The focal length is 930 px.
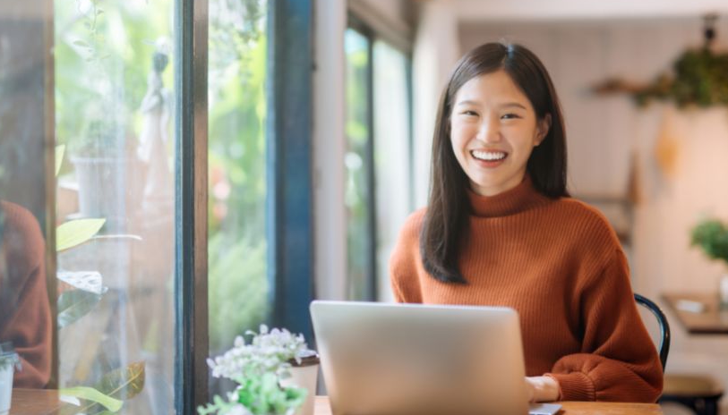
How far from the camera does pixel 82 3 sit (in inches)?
63.9

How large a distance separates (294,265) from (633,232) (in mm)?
3621

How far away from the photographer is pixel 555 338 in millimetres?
1740

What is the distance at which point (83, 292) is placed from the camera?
65.0 inches

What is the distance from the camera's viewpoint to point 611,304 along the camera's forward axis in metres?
1.69

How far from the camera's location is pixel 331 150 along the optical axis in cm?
326

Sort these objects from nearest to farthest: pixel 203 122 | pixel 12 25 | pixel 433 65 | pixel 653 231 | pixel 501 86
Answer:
pixel 12 25, pixel 501 86, pixel 203 122, pixel 433 65, pixel 653 231

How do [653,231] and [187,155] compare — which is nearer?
[187,155]

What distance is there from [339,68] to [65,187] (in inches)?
70.7

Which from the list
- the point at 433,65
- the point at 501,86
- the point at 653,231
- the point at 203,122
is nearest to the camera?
the point at 501,86

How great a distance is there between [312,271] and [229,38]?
0.97 meters

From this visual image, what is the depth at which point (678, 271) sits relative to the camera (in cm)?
615

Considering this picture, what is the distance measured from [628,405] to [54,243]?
3.23 feet

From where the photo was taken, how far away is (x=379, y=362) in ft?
4.48

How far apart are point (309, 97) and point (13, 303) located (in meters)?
1.86

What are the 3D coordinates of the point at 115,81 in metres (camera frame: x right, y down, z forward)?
(-0.48, -0.24, 1.78)

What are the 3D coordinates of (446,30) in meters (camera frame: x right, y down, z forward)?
(0.47, -1.00, 5.27)

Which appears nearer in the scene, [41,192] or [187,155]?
[41,192]

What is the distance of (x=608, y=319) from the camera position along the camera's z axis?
169 centimetres

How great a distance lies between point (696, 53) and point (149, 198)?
4.94 metres

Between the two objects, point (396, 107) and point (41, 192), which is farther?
point (396, 107)

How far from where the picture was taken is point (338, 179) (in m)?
3.27

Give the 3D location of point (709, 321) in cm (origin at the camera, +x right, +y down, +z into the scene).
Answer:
(145, 48, 389)
